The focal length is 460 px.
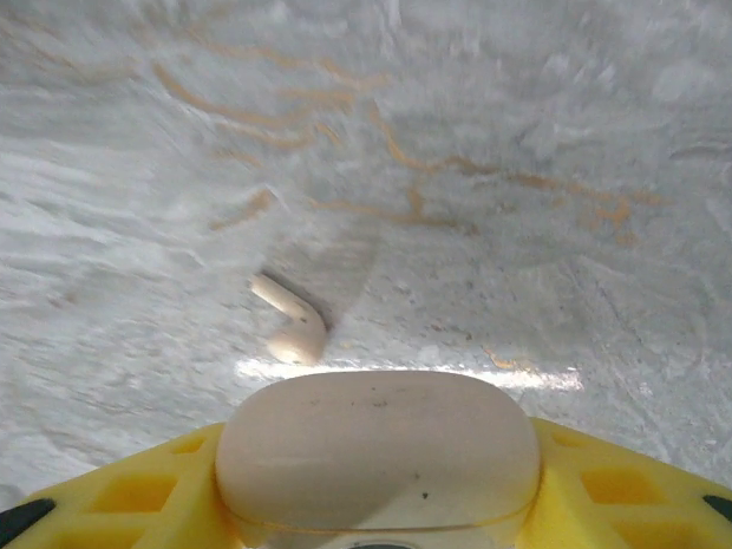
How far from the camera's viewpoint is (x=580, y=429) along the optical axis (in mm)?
131

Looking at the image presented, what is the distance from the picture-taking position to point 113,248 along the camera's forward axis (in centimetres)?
15.6

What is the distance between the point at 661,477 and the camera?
0.066 metres

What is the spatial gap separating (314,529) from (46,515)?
0.036m

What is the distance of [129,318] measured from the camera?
0.530ft

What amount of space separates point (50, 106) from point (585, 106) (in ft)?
0.528

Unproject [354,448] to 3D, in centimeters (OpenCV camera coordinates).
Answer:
(-0.2, 2.5, 6.6)

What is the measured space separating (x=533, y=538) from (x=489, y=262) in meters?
0.074

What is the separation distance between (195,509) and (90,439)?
0.150 m

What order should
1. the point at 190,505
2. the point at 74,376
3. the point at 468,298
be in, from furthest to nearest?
1. the point at 74,376
2. the point at 468,298
3. the point at 190,505

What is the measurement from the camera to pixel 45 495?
0.068 m

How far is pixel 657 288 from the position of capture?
117 mm

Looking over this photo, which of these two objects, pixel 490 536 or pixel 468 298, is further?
pixel 468 298

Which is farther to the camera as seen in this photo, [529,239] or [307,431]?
[529,239]

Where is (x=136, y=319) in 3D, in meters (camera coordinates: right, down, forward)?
(-0.080, 0.016, 0.161)

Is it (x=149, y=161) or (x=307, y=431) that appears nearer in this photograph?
(x=307, y=431)

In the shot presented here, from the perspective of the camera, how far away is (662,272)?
0.379ft

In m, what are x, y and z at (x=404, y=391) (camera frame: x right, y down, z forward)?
(0.006, 0.018, 0.072)

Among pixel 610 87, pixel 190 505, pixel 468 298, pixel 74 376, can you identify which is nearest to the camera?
pixel 190 505

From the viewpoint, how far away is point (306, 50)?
12.5 cm

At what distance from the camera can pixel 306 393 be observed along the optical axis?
0.240 feet

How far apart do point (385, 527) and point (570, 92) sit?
0.104 m

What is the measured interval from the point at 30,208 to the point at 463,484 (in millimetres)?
171
